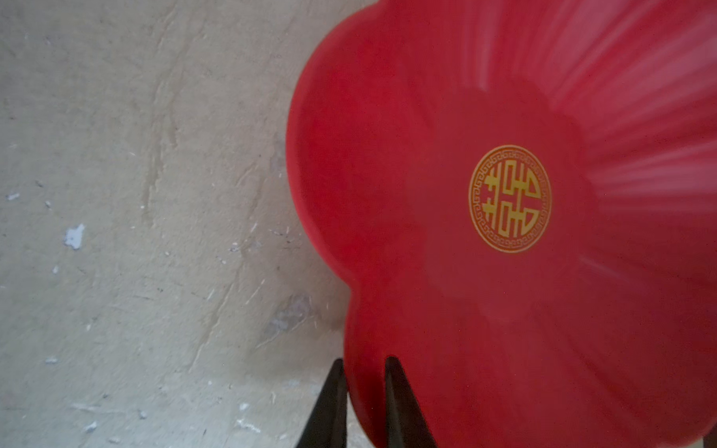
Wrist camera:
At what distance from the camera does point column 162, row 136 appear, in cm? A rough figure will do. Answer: 12
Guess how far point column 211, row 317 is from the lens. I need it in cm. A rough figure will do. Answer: 11
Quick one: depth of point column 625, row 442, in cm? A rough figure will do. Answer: 11
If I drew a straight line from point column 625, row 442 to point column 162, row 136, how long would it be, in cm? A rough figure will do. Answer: 23
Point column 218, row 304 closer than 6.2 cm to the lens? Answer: No
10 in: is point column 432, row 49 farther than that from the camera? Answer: No
